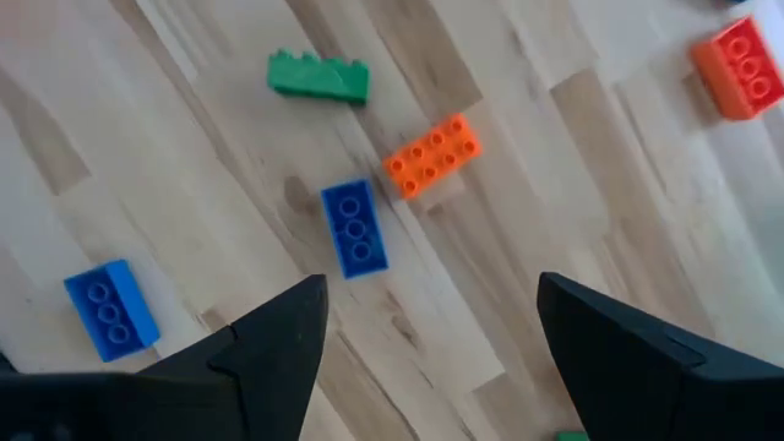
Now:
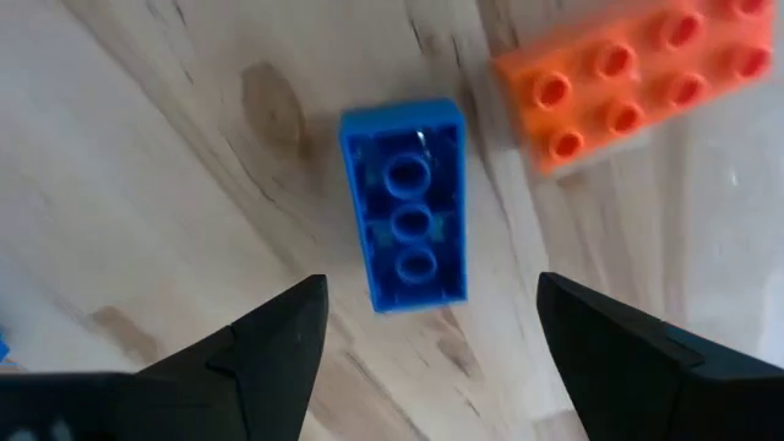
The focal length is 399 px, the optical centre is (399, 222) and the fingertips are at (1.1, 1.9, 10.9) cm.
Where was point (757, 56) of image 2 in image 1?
[469, 144]
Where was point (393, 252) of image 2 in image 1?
[349, 245]
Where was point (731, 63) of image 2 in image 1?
[462, 148]
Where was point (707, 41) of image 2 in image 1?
[447, 141]
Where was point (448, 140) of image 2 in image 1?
[364, 190]
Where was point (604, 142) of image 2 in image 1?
[426, 183]
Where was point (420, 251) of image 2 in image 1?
[362, 244]
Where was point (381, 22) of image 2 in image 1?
[336, 154]
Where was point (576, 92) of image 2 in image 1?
[406, 164]
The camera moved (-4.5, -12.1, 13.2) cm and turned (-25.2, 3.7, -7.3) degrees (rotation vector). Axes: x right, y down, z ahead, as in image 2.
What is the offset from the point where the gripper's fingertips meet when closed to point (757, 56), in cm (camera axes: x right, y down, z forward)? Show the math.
Same point in image 1: (469, 144)
Lens distortion: small
Without the rotation = (469, 144) rotated by (25.2, -3.7, 7.3) degrees = (478, -57)
Parallax in x = 478 - 757 = -279 px
Pixels from centre = 478 - 399 = 79 px
Depth = (focal length * move right - pixels from centre * move ahead) / parallax = (399 * (-4.5) - 79 * 13.2) / (-279) = (-1795.5 - 1042.8) / (-279) = -2838.3 / (-279) = 10.2 cm
Right of the camera ≈ 9.3 cm
Down from the camera ≈ -4.3 cm
From the fingertips = (right, down, depth) - fingertips = (9.3, -4.3, 10.2) - (1.1, 1.9, 10.9) = (8.2, -6.2, -0.7) cm
Between the fingers? no
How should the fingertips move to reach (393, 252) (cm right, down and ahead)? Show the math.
Same point in image 1: (349, 245)
Lens distortion: small
Without the rotation = (349, 245) rotated by (25.2, -3.7, 7.3) degrees = (326, 52)
Parallax in y = 52 - 252 = -200 px
Pixels from centre = 52 - 222 = -170 px
Depth = (focal length * move down - pixels from centre * move ahead) / parallax = (399 * (-12.1) - (-170) * 13.2) / (-200) = (-4827.9 - (-2244)) / (-200) = -2583.9 / (-200) = 12.9 cm
Right of the camera = (x - centre x) * depth / focal length = (393 - 399) * 12.9 / 399 = -0.2 cm
Down from the camera = (y - centre y) * depth / focal length = (252 - 222) * 12.9 / 399 = 1.0 cm
From the fingertips = (right, down, depth) - fingertips = (-0.2, 1.0, 12.9) - (1.1, 1.9, 10.9) = (-1.3, -0.9, 2.0) cm
Between the fingers? no
